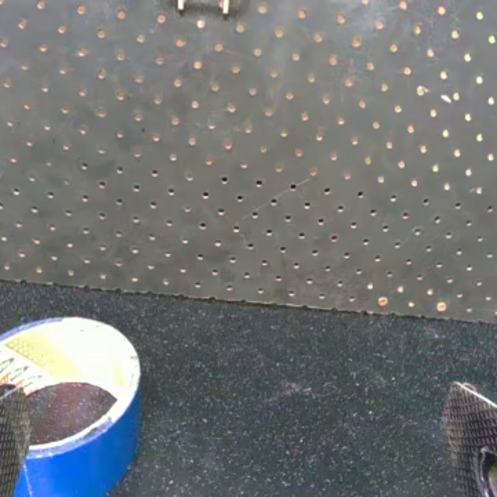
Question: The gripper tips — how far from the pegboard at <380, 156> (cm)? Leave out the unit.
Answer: 27.0

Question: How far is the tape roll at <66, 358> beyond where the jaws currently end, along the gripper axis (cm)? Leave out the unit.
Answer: 13.9

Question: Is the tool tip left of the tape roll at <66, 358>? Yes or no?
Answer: no

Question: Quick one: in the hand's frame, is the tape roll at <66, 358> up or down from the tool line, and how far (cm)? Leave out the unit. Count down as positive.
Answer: 11.5

